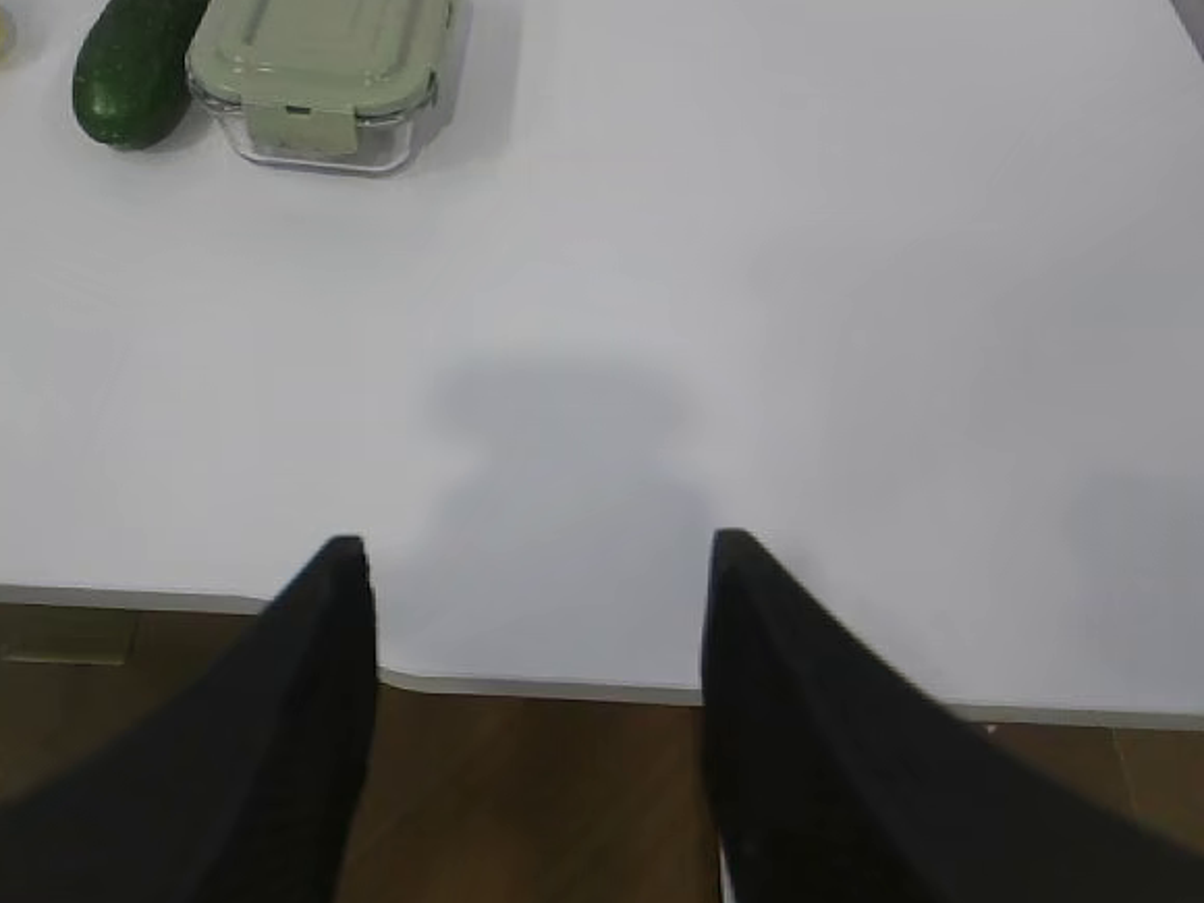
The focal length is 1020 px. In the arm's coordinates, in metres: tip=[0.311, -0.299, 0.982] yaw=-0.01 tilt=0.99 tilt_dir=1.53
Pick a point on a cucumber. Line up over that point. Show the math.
Cucumber: pixel (131, 90)
Where the gripper would land: (487, 866)
Offset right in the image ≈ -0.156 m
Offset up in the image ≈ 0.304 m
Image right, in the arm's axes = (cos(yaw), sin(yaw)) = (cos(-0.01), sin(-0.01)) = (1.000, -0.010)
Image up, in the arm's axes = (-sin(yaw), cos(yaw)) = (0.010, 1.000)
Move = offset right × image right + offset up × image up = -0.156 × (1.000, -0.010) + 0.304 × (0.010, 1.000) = (-0.153, 0.306) m
Target = tip + move = (0.311, -0.299) + (-0.153, 0.306) = (0.158, 0.007) m
Length of the move = √((-0.153)² + 0.306²) = 0.342 m
Already lined up (within 0.02 m)? 0.342 ≥ 0.02, so no
